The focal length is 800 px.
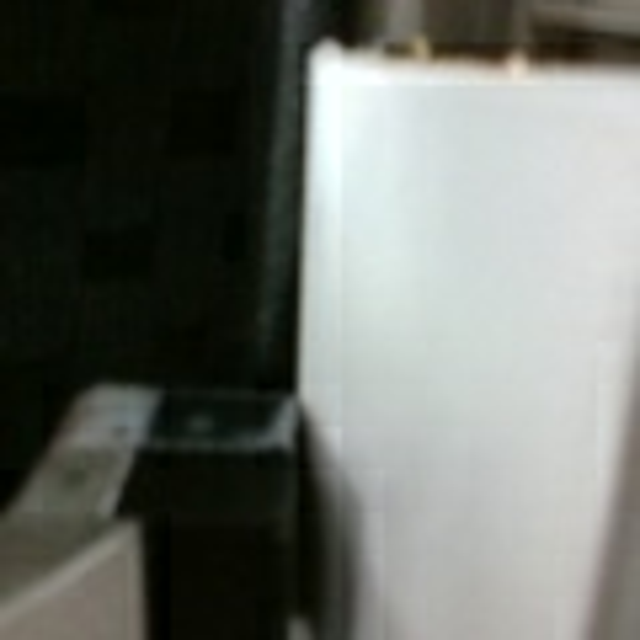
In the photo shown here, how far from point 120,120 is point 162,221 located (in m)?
0.050

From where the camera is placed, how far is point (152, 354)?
40.4 cm

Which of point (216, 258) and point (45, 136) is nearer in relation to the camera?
point (45, 136)

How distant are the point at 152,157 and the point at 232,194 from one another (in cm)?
4.5

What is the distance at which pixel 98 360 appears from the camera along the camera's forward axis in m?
0.389

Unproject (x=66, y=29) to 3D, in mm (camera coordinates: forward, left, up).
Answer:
(310, 105, 119)

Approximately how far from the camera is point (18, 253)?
34.1 centimetres

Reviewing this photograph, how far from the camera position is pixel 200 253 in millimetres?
390

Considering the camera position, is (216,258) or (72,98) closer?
(72,98)

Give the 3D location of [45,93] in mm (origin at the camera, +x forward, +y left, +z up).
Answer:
(315, 116, 97)

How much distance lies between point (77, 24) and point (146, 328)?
14.0cm

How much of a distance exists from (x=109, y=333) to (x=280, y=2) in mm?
170

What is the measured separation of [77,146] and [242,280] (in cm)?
11.0

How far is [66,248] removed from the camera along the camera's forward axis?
0.352 meters

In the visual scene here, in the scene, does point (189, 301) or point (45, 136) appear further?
point (189, 301)

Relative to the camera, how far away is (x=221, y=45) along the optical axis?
1.152 feet

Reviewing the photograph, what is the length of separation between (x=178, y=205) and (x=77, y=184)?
47mm

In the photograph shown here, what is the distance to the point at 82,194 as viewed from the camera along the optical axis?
343 mm

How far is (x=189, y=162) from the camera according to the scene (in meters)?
0.364

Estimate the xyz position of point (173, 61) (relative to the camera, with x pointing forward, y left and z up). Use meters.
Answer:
(0.340, 0.072, 0.119)

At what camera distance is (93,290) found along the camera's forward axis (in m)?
0.369
